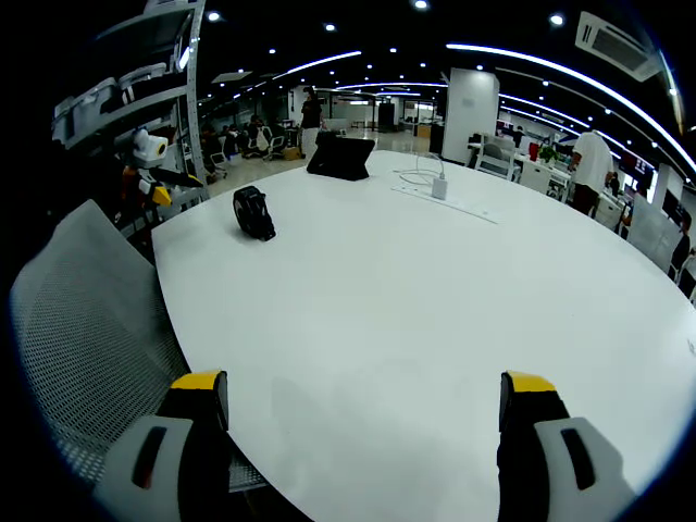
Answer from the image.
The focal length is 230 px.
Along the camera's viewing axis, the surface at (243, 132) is 178.9 in out.
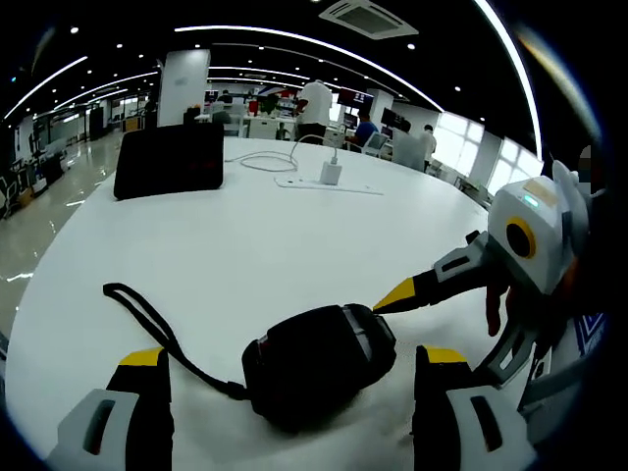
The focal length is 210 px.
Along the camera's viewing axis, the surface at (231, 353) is 5.6 in out.
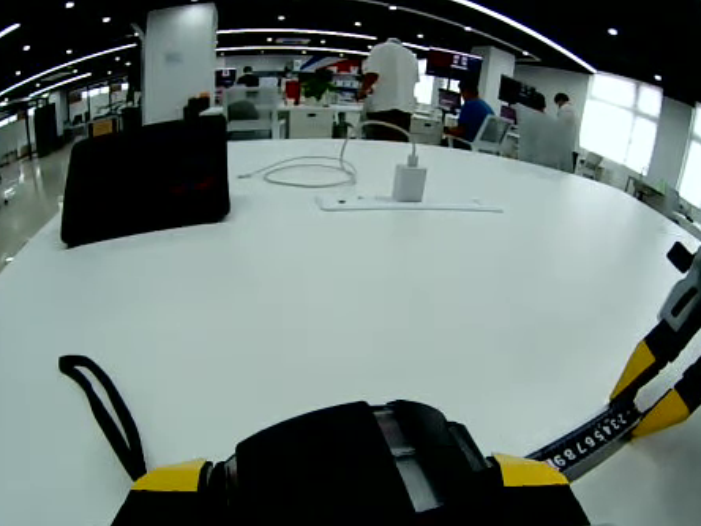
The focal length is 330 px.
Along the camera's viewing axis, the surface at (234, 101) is 101.0 in out.
